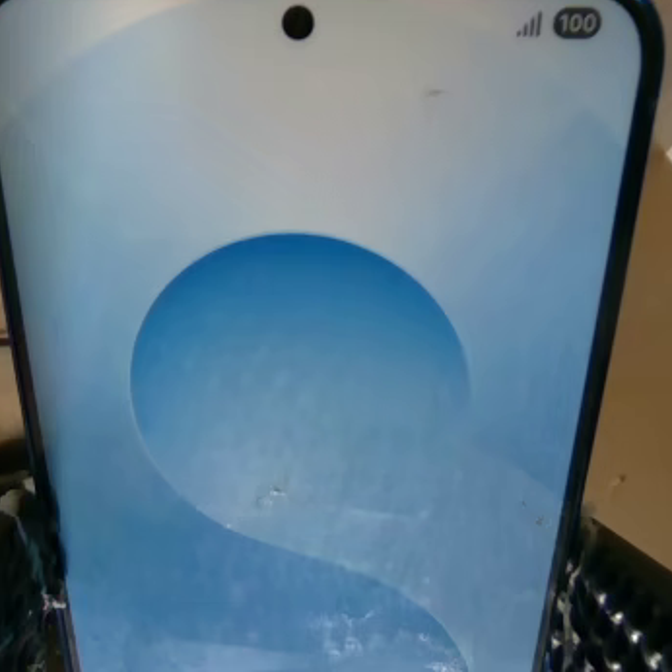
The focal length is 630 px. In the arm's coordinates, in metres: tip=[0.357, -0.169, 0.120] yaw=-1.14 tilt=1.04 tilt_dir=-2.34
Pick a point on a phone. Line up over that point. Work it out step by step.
Phone: at (315, 160)
Going straight down, the gripper lands at: (304, 546)
Offset right in the picture ≈ 0.025 m
Offset up in the picture ≈ 0.033 m
Picture right, in the arm's axes = (cos(yaw), sin(yaw)) = (cos(-1.14), sin(-1.14)) = (0.418, -0.909)
Picture up, in the arm's axes = (-sin(yaw), cos(yaw)) = (0.909, 0.418)
Move = offset right * picture right + offset up * picture up = 0.025 * (0.418, -0.909) + 0.033 * (0.909, 0.418) = (0.040, -0.009) m
Target = tip + move = (0.357, -0.169) + (0.040, -0.009) = (0.397, -0.178) m
Distance to move = sqrt(0.040^2 + (-0.009)^2) = 0.041 m
Already lined up (within 0.02 m)? 0.041 >= 0.02, so no
